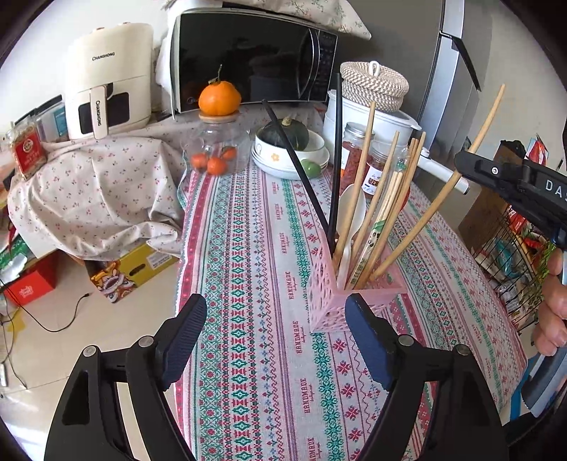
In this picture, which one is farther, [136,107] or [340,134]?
[136,107]

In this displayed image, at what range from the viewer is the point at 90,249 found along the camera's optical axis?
39.3cm

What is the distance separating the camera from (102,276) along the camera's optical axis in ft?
1.397

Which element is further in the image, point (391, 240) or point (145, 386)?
point (391, 240)

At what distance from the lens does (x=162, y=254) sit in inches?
22.43

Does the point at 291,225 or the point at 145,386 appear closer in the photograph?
the point at 145,386

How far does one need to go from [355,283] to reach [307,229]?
0.501ft

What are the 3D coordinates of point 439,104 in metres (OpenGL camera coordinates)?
(0.486, 0.406, -0.418)

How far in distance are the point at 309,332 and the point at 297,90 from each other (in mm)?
602

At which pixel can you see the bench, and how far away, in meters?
(248, 248), 0.312 meters

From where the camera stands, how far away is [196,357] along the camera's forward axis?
0.200m

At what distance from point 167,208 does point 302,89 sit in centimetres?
49.9

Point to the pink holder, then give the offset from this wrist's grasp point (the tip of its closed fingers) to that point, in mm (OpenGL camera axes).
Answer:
(331, 298), offset (45, -14, -41)

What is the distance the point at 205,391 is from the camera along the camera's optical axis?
176 mm

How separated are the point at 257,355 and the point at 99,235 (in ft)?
1.603

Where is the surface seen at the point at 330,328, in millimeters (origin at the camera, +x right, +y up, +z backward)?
(60, -101, -228)

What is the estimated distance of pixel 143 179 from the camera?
43.3 cm

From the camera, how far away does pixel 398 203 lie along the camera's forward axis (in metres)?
0.194

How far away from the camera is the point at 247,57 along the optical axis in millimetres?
372
